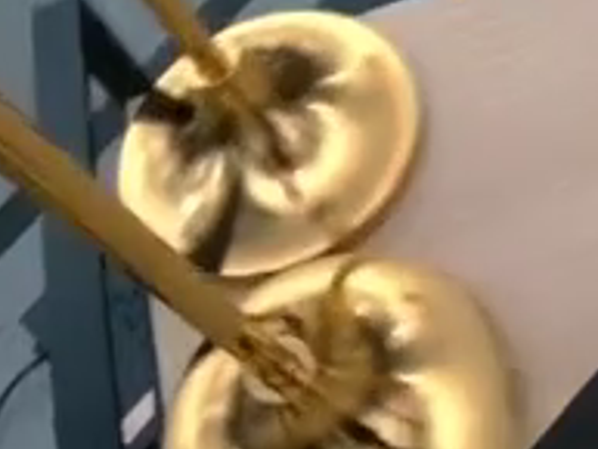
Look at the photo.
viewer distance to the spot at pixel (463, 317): 19 cm
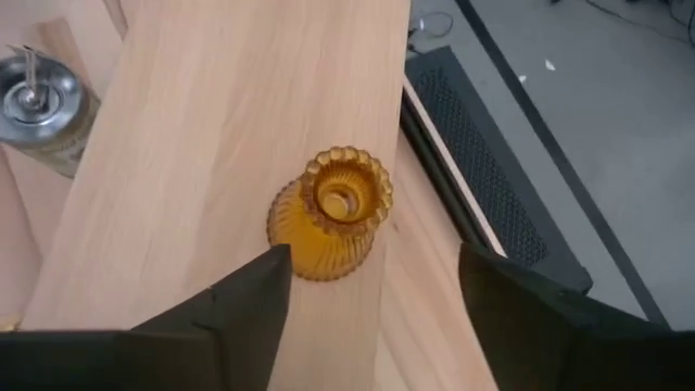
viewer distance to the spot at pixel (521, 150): 146 cm
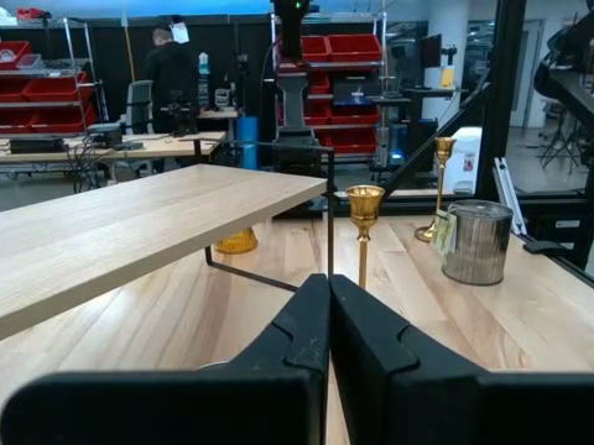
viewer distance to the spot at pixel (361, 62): 311 cm
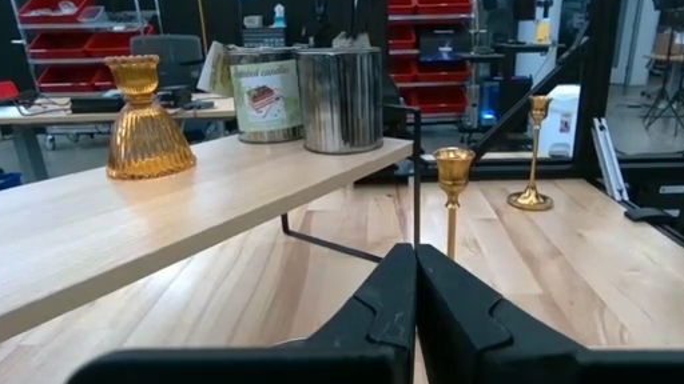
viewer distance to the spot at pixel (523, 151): 81 cm
